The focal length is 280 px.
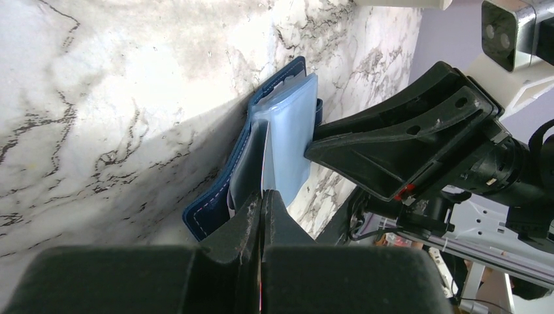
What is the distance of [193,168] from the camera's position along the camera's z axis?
0.148 metres

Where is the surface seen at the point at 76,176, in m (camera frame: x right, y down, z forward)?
(-0.073, 0.006, 0.100)

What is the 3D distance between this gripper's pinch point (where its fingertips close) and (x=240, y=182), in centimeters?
1.6

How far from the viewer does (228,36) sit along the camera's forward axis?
0.145m

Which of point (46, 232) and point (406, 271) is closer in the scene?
point (406, 271)

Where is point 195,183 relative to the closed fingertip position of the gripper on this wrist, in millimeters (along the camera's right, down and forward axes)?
(-38, -6, 3)

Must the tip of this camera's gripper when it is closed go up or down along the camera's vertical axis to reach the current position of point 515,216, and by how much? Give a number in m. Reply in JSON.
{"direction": "down", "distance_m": 0.034}

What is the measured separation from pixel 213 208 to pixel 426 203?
42.3 cm

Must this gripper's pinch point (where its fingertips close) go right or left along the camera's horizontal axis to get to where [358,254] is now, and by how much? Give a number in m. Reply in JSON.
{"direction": "right", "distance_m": 0.017}

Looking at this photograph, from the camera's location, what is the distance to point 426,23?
0.647 meters

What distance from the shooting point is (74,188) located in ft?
0.330

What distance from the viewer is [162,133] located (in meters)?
0.126

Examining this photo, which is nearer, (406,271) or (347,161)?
(406,271)

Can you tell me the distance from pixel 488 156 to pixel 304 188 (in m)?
0.155

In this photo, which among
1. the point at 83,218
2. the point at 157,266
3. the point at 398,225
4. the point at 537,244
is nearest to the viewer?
the point at 157,266

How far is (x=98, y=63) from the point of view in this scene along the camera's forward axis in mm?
97

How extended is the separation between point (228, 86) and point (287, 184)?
91 mm

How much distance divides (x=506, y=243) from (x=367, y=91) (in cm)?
30.5

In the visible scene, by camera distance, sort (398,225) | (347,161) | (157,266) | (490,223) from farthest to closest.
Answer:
(398,225)
(490,223)
(347,161)
(157,266)

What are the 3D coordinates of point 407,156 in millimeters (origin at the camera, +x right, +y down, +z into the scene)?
(98, -3, 216)

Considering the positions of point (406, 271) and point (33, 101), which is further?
point (33, 101)

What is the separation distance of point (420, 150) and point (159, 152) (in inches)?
7.05

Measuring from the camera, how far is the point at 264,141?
163 millimetres

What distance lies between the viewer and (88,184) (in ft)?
0.342

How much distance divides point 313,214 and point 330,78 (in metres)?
0.156

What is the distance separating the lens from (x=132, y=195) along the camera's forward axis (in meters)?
0.121

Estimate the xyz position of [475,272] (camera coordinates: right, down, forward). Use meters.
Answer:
(0.557, 0.318, 0.794)
